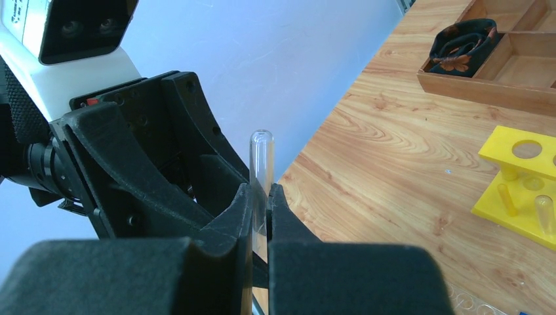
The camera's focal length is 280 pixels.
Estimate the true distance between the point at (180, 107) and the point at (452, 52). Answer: 46.0 cm
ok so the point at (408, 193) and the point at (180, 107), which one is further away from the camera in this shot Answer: the point at (408, 193)
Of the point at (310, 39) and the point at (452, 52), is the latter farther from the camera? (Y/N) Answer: N
